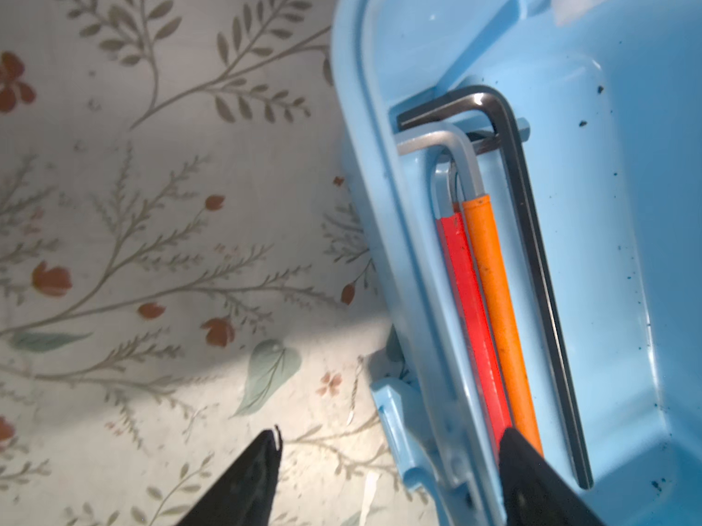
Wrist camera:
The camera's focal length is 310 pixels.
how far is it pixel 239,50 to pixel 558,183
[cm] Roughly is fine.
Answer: I'd say 14cm.
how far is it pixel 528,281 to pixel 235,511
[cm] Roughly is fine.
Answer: I'd say 12cm.
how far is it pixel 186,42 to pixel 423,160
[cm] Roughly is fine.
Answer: I'd say 9cm.
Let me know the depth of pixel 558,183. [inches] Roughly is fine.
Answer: Estimated at 5in.
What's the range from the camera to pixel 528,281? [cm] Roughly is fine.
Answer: I'd estimate 13cm.
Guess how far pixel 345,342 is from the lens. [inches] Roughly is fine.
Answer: Estimated at 5in.
